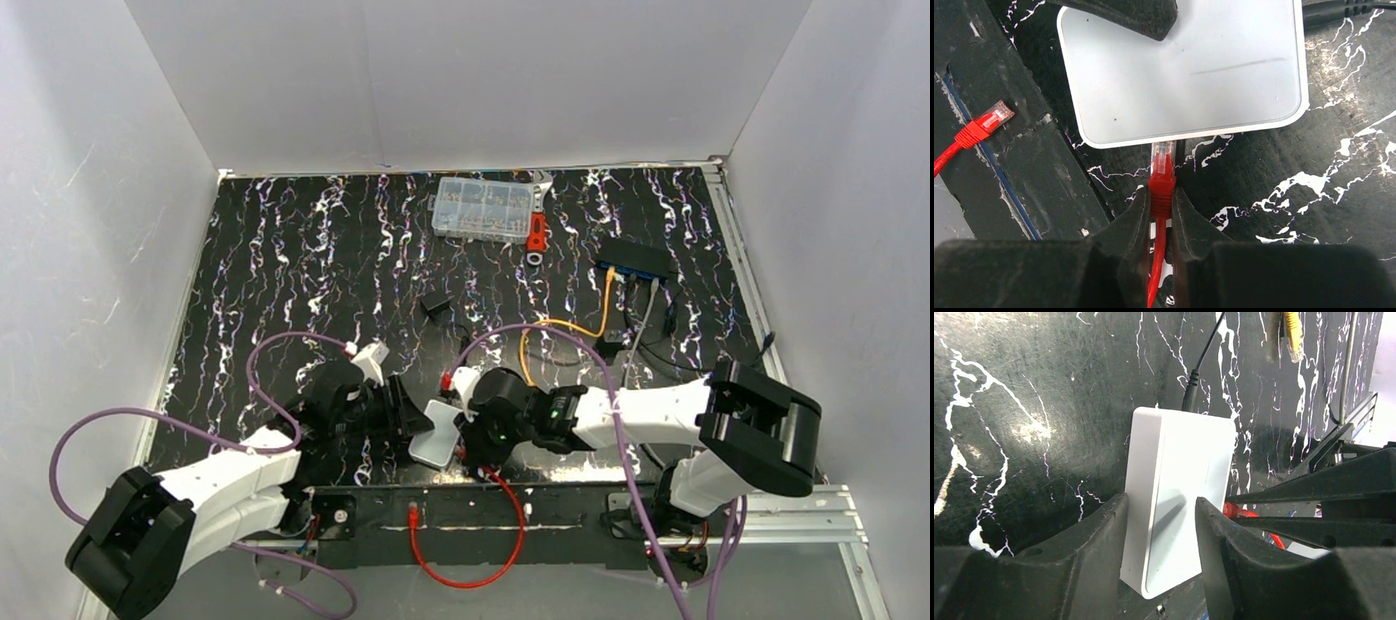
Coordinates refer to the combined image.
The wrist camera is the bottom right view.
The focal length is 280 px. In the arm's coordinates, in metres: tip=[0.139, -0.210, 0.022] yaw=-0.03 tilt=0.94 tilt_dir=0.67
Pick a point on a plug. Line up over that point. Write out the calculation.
Plug: pixel (1290, 338)
Where the gripper would land: (1160, 501)
Error right in the image ≈ 0.169 m
Error up in the image ≈ 0.096 m
Image right, in the arm's axes = (cos(yaw), sin(yaw)) = (cos(-0.03), sin(-0.03)) = (1.000, -0.030)
Image up, in the arm's axes = (-sin(yaw), cos(yaw)) = (0.030, 1.000)
Move = error right · image right + error up · image up = 0.169 · (1.000, -0.030) + 0.096 · (0.030, 1.000) = (0.172, 0.091) m
Target = tip + move = (0.139, -0.210) + (0.172, 0.091) = (0.311, -0.119) m
Distance to move = √(0.172² + 0.091²) = 0.195 m
Already lined up (within 0.02 m)? 0.195 ≥ 0.02, so no
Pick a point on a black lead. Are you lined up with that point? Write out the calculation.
Black lead: pixel (1193, 380)
Where the gripper would land: (1160, 501)
Error right in the image ≈ 0.041 m
Error up in the image ≈ 0.062 m
Image right, in the arm's axes = (cos(yaw), sin(yaw)) = (cos(-0.03), sin(-0.03)) = (1.000, -0.030)
Image up, in the arm's axes = (-sin(yaw), cos(yaw)) = (0.030, 1.000)
Move = error right · image right + error up · image up = 0.041 · (1.000, -0.030) + 0.062 · (0.030, 1.000) = (0.043, 0.061) m
Target = tip + move = (0.139, -0.210) + (0.043, 0.061) = (0.182, -0.149) m
Distance to move = √(0.043² + 0.061²) = 0.075 m
Lined up (within 0.02 m)? 0.075 ≥ 0.02, so no
